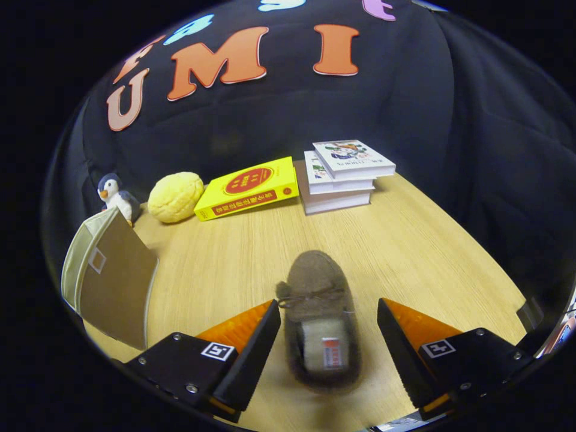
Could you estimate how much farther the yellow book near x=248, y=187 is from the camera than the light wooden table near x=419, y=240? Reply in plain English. It's 6.4 in deeper.
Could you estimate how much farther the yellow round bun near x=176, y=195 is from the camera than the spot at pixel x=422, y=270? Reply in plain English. It's 7.7 in deeper.
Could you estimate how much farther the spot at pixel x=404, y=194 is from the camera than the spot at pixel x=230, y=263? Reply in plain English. It's 4.0 in deeper.
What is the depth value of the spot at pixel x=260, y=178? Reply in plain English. It's 19.4 in away.
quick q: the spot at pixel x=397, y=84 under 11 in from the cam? No.
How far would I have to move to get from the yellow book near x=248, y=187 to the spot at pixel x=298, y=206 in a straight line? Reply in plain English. Somewhere around 5.2 in.
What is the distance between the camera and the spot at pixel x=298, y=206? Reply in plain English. Somewhere near 18.7 in.
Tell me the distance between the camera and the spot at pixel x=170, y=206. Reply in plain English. 17.3 in or so.
